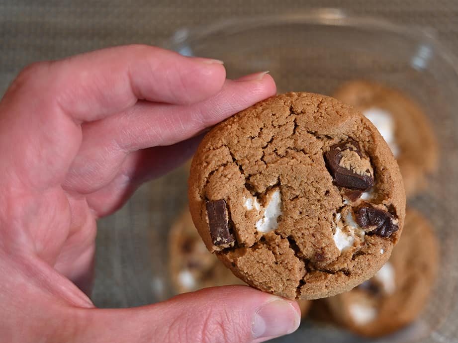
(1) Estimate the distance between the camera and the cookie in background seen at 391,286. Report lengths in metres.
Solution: 0.327
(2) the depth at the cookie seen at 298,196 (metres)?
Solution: 0.211
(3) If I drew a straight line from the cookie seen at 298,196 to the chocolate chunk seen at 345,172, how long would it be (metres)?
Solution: 0.018
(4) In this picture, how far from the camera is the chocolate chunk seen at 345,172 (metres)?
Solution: 0.209
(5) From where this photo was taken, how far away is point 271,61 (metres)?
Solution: 0.354
